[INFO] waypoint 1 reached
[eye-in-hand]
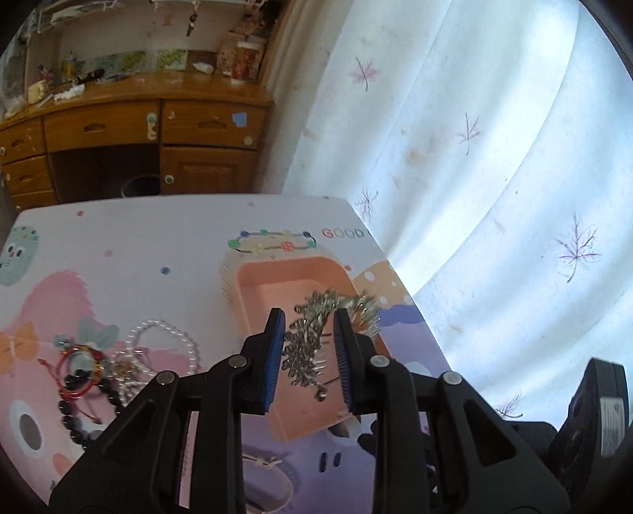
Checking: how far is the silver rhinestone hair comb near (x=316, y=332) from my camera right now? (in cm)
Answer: 13.7
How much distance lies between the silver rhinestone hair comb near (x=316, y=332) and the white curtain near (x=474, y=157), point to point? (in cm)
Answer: 32.6
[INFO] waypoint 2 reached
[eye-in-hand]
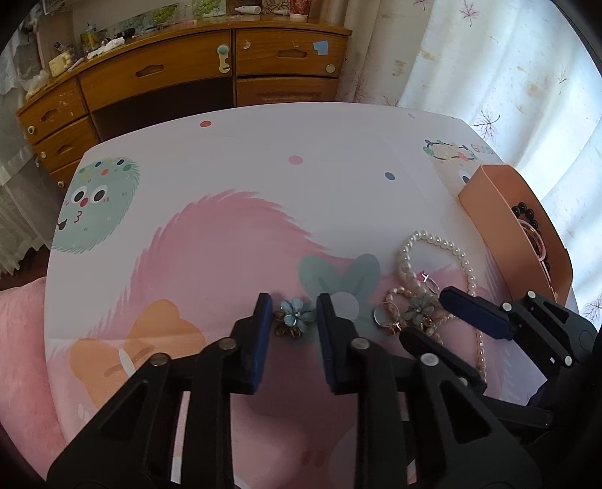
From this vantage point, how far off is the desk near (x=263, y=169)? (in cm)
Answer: 19.0
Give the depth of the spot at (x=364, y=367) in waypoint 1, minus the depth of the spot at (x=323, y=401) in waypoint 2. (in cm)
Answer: -2.8
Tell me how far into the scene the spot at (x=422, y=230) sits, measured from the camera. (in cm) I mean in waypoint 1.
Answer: 36.5
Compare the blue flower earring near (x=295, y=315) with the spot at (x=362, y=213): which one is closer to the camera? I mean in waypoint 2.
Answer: blue flower earring near (x=295, y=315)
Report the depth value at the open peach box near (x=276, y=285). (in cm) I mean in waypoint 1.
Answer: 29.8
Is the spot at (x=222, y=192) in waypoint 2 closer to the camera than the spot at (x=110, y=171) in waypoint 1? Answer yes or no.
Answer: Yes
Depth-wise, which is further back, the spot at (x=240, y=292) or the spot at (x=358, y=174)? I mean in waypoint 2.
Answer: spot at (x=358, y=174)
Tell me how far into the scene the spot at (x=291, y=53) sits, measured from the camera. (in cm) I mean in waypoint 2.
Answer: 54.3
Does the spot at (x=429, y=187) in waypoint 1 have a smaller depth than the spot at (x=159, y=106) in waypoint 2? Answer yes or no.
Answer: Yes
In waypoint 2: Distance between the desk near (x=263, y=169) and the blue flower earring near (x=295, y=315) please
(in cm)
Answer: 12.2
